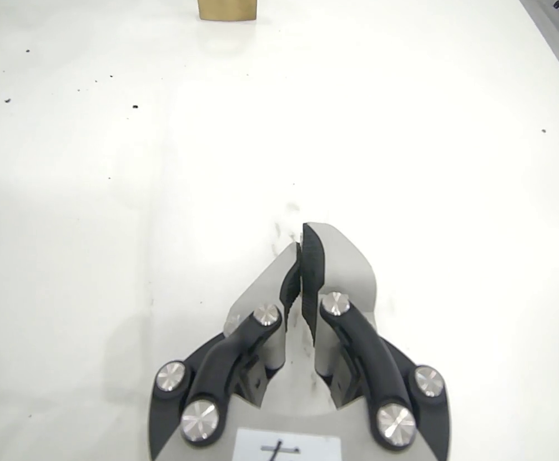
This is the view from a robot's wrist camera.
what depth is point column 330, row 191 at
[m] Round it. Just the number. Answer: 0.17
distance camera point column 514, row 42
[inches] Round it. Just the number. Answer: 10
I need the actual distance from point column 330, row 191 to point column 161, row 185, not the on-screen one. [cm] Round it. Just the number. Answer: 10
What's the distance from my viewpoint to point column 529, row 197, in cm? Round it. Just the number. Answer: 19
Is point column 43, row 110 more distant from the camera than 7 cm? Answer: Yes
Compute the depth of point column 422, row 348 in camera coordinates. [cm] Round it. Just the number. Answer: 14
